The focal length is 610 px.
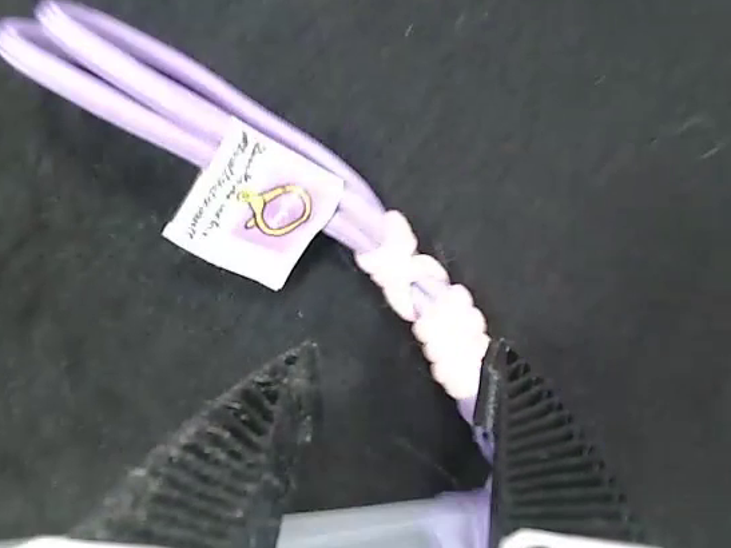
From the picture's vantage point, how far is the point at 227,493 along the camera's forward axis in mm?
93

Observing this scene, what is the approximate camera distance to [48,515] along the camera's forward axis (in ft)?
0.48

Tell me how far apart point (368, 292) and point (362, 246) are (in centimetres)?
1.6

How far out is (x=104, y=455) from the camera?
149mm

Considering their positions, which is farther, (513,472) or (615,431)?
(615,431)

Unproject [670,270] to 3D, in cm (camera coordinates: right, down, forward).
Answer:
(8.8, -0.1, 17.6)

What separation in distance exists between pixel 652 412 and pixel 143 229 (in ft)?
0.49

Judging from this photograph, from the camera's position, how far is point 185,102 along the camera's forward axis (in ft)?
0.43

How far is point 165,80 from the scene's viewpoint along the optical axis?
132 mm

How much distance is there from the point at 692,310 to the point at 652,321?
0.043 ft

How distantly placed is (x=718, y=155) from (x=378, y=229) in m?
0.10

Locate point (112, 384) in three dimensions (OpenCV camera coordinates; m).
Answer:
(-0.063, 0.027, 0.150)

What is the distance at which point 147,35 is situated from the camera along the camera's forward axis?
15.0 centimetres

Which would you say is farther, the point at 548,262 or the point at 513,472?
the point at 548,262

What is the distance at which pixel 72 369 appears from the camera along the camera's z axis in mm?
148

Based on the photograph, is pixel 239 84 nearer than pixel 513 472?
No

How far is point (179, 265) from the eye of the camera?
0.15 metres

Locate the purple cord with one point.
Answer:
(430, 313)
